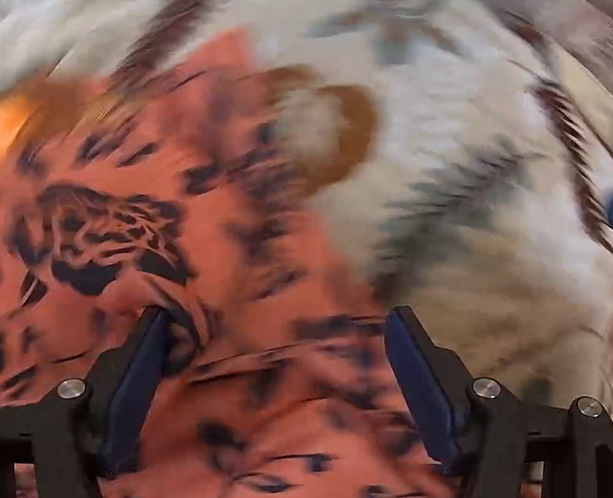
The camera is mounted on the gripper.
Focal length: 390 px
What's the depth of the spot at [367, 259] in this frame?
22.6 cm
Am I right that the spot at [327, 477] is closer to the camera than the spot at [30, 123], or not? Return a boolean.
true
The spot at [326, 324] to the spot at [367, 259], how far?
6.1 cm
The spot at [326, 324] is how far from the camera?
18.0 cm
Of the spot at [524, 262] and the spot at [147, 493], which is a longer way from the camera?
the spot at [524, 262]
